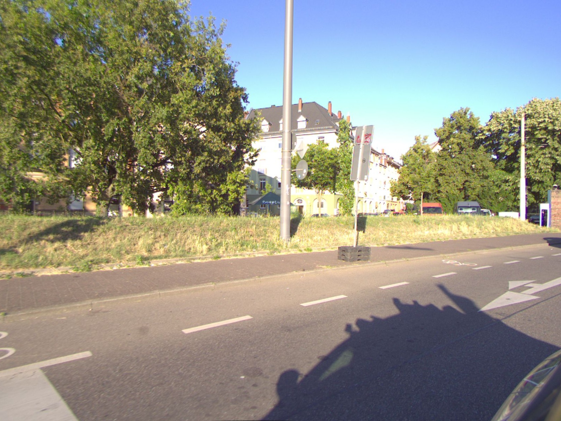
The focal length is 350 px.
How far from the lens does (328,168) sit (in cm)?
3117

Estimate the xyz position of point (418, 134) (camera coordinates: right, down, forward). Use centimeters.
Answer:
(2117, -1132, 5550)

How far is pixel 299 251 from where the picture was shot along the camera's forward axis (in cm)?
1051

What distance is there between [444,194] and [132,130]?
1764 inches

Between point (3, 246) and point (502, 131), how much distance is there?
54.9m

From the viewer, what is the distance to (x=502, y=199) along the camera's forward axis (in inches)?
1811

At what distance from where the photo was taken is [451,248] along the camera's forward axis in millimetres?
12333

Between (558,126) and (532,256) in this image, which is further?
(558,126)

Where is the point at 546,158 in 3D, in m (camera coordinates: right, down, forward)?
(30.20, -5.72, 41.98)

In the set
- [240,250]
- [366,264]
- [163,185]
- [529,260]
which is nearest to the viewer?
[366,264]

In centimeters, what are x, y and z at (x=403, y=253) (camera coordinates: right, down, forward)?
(359, 122, 1058)

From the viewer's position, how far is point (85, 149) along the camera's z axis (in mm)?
13215

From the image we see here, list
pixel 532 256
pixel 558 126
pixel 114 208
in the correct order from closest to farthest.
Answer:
1. pixel 532 256
2. pixel 114 208
3. pixel 558 126

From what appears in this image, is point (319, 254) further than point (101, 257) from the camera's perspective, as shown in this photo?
Yes

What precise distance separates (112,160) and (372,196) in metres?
62.5

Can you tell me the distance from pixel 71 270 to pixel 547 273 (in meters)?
10.5

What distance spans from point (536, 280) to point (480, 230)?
507 inches

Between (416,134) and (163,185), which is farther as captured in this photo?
(416,134)

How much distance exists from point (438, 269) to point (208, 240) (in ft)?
19.4

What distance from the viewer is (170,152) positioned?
59.2ft

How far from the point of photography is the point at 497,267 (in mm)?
9151

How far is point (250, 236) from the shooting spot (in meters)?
10.9

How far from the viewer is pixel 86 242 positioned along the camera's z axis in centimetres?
776
